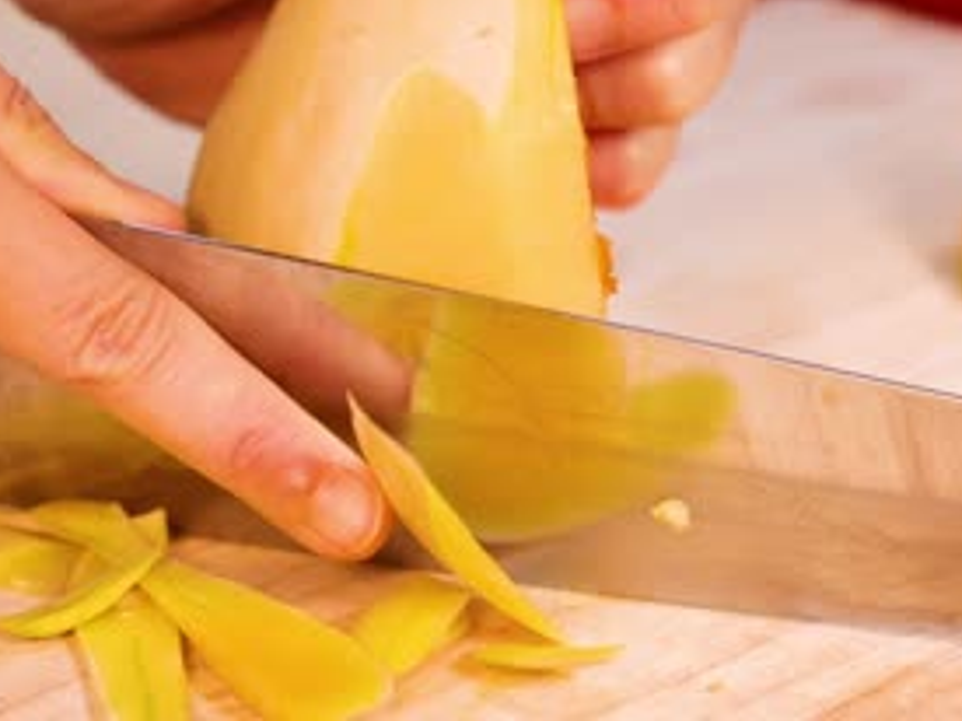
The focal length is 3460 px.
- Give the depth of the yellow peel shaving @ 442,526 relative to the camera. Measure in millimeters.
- Maybe 468 millimeters.
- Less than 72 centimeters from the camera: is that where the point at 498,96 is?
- yep
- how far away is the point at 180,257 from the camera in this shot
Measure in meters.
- Approximately 0.485 meters.
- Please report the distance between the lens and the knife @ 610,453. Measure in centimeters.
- It's 48.9 centimeters away.
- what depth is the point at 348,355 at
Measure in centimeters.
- Close to 48.8 centimeters.
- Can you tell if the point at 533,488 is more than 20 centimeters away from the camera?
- yep
